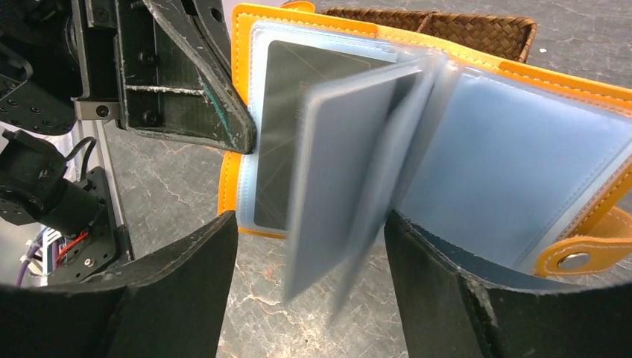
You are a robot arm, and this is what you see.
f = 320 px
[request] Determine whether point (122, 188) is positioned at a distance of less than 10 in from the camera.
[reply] Nope
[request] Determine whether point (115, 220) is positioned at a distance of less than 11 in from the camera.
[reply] Nope
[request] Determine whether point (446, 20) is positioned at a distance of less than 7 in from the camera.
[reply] Nope
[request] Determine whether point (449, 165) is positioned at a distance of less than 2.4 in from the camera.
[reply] Nope
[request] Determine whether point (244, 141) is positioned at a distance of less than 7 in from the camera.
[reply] Yep
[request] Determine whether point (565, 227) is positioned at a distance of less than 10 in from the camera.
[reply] Yep
